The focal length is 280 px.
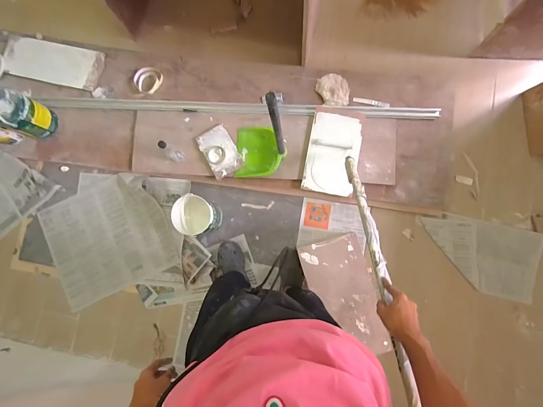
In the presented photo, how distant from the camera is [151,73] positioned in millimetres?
1483

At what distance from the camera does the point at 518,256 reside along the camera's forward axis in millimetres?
1276

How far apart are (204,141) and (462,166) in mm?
1259

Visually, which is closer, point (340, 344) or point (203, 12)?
point (340, 344)

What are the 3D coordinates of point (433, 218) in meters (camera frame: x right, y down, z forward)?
(0.752, 0.067, 1.312)

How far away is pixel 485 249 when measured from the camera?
4.207 ft

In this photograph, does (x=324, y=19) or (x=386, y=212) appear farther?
(x=324, y=19)

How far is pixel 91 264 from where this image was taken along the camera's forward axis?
4.921 ft

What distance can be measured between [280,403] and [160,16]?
5.982 ft

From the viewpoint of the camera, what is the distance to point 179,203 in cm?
119.8

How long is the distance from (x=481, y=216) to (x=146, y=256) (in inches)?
64.51

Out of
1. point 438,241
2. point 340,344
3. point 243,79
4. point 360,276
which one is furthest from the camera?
point 243,79

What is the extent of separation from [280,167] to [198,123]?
470mm

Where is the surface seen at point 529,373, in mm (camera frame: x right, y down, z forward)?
(1120, 739, 1232)

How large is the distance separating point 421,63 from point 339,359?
151.9cm

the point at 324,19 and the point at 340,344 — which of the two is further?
the point at 324,19

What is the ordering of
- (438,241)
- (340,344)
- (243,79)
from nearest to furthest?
1. (340,344)
2. (438,241)
3. (243,79)

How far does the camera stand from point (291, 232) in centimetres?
137.8

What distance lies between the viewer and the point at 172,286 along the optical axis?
1.41 m

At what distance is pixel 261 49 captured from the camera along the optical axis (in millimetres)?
1457

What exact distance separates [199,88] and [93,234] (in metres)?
0.96

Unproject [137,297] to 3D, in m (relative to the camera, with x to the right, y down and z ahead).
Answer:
(-0.691, 0.486, 1.465)

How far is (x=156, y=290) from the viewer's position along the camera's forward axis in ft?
4.61
